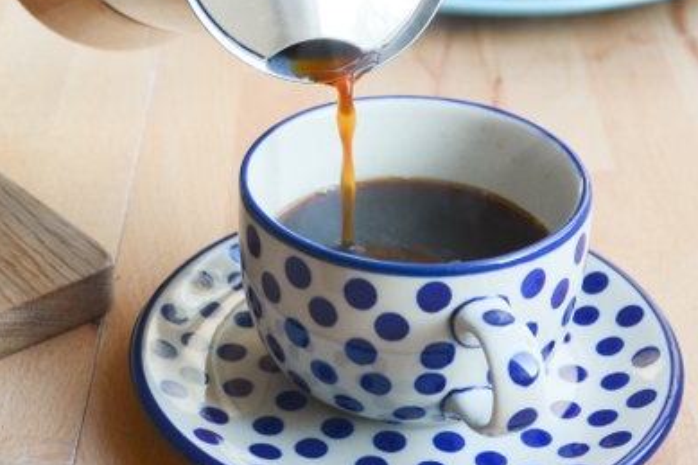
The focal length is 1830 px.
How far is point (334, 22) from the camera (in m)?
0.546
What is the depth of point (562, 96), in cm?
77.7
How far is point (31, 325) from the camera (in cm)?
60.5
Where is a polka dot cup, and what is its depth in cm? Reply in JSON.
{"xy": [415, 306], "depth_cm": 51.3}
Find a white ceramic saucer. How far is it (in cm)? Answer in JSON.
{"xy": [393, 458], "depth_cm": 53.6}
